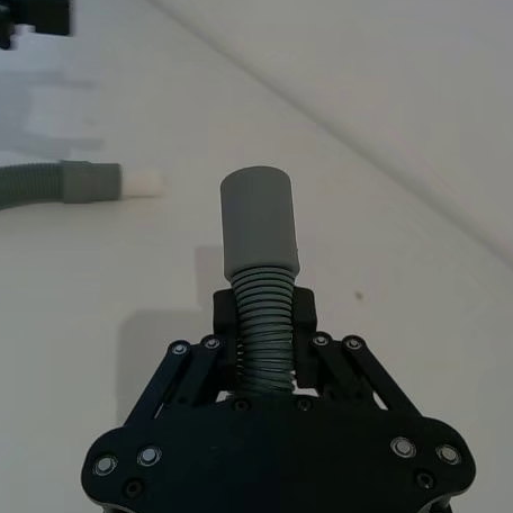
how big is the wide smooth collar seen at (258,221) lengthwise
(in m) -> about 0.040m
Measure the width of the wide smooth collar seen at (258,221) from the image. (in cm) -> about 2.8cm
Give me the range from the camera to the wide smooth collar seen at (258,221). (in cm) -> about 16.8cm
